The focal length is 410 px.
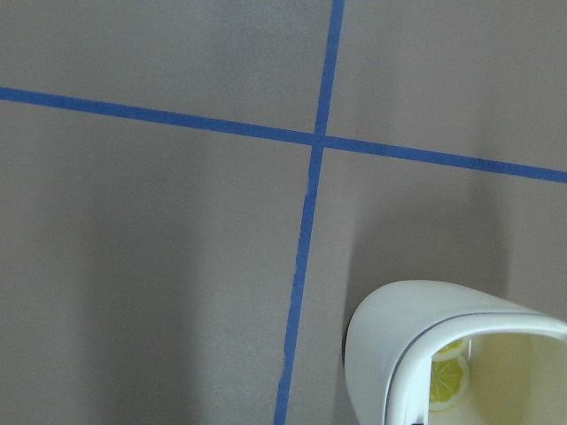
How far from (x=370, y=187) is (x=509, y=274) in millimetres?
148

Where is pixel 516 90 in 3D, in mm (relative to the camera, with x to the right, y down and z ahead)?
(203, -106, 358)

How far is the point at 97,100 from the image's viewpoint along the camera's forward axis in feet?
1.082

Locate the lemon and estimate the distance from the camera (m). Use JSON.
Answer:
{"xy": [446, 378], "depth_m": 0.348}

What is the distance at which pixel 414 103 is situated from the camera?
13.82 inches

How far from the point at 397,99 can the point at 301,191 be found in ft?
0.373

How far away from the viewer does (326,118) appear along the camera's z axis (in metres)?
0.345

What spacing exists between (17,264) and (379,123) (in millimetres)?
319

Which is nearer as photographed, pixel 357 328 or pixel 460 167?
pixel 357 328

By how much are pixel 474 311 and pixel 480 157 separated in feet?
0.574

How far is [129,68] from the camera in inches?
13.03

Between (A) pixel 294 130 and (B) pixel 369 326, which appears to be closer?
(B) pixel 369 326

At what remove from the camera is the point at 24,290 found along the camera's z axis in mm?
330

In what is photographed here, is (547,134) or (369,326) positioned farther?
(547,134)

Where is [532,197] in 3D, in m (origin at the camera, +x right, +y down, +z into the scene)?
(0.219, -0.012, 0.363)

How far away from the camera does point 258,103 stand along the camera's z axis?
1.116 ft

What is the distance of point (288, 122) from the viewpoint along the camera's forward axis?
1.124 feet

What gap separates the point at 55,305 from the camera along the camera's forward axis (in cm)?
33.3
